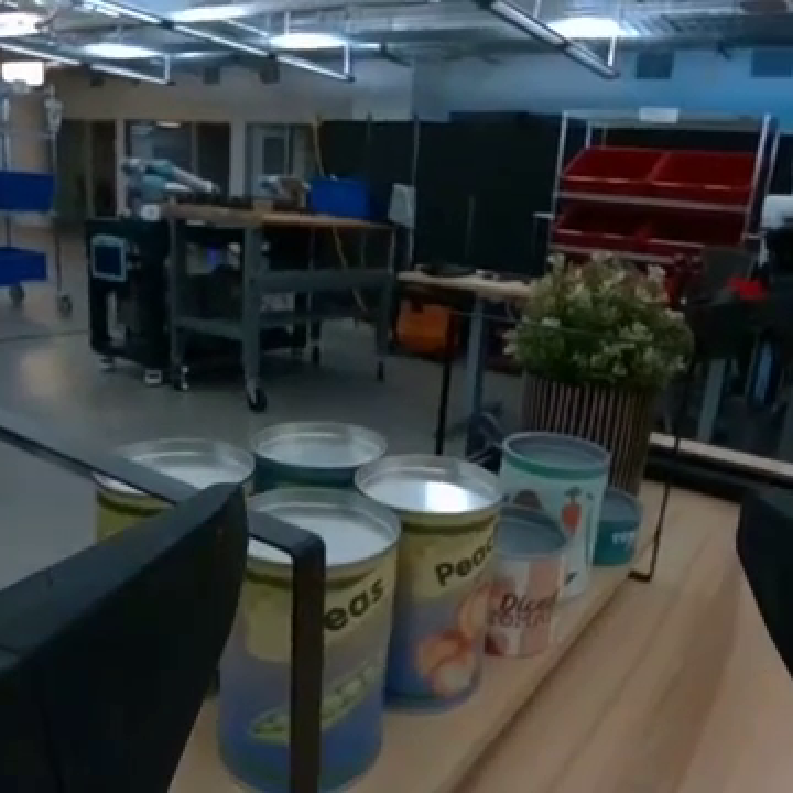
With depth held fixed, what translation aligns the gripper with the shelf board at pixel <432, 741>?
(1) left by 1.6 cm; up by 18.6 cm (2) left by 1.6 cm; down by 18.6 cm
=> 2
Say how far the tool tip is from the green can at pixel <311, 452>.
(1) 42.0 cm (2) 25.2 cm
=> 2
After a 8 cm push forward along its pointing axis, is the end effector still shy of the shelf board at pixel <432, 741>?
(1) Yes (2) No
=> 1
